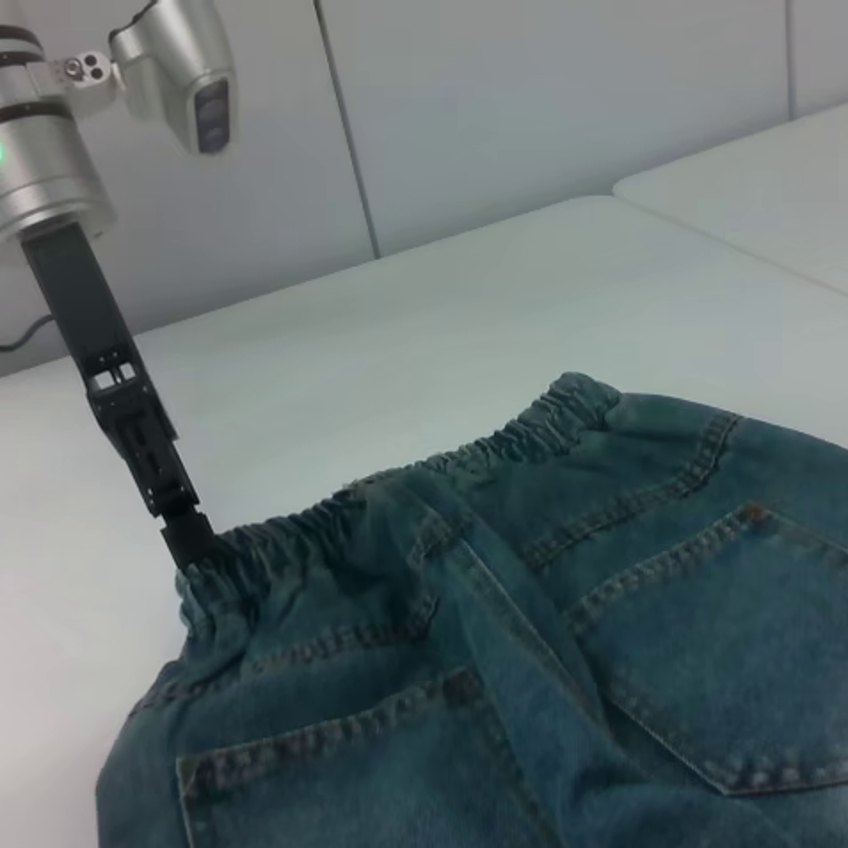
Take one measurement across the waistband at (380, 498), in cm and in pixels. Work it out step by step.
Physical size ≈ 22.6 cm
Opposite edges: (182, 596), (610, 387)
Apparent size = √((610 − 182)² + (596 − 387)²) = 476 px
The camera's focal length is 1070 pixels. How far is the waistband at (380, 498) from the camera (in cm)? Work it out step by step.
Depth = focal length × physical size ÷ apparent size = 1070 × 22.6 ÷ 476 = 50.8 cm
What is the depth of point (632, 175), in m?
0.913
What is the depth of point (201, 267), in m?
0.824
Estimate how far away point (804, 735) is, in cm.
35.3
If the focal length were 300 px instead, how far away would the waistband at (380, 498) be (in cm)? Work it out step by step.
Depth = focal length × physical size ÷ apparent size = 300 × 22.6 ÷ 476 = 14.2 cm
